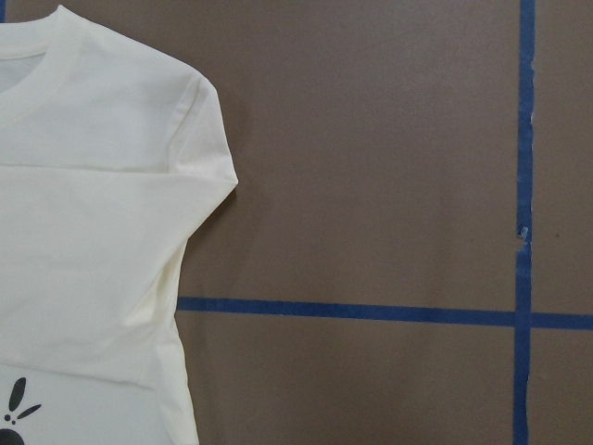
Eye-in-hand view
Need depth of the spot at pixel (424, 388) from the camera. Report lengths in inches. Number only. 11.5
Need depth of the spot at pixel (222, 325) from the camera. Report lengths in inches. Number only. 12.1
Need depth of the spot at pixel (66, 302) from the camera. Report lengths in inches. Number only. 12.3
